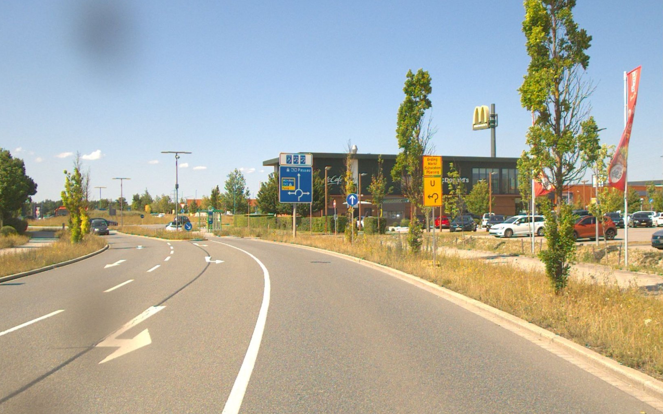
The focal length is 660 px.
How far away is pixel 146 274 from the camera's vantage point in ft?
63.3

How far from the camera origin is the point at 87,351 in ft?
25.3

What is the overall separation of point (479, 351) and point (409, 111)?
1543 centimetres

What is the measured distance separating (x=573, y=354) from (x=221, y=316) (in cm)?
537

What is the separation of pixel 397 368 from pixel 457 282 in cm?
797

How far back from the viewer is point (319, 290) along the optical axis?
1459 centimetres

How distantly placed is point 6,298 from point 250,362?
30.1 feet

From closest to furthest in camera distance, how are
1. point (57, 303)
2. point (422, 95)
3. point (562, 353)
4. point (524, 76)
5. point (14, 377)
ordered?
point (14, 377) < point (562, 353) < point (524, 76) < point (57, 303) < point (422, 95)

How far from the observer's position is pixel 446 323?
9843 millimetres

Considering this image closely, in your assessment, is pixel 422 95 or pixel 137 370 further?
pixel 422 95

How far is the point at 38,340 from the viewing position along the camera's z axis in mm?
8523

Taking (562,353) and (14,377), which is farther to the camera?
(562,353)

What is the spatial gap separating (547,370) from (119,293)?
9.85 metres

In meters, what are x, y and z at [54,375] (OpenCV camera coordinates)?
(-2.69, 1.55, 6.41)

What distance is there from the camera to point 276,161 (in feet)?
160

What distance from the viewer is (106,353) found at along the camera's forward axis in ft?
25.1

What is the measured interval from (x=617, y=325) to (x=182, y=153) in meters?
52.1

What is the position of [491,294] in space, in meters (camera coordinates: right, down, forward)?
(2.97, 1.55, 12.15)

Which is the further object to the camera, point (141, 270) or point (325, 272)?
point (141, 270)

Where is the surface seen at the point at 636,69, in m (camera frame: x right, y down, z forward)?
(10.47, -4.49, 22.43)

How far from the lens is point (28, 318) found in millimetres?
10730

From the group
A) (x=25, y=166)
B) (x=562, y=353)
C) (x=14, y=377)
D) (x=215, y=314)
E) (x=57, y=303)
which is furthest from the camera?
(x=25, y=166)

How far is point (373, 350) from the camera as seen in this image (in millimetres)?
7772
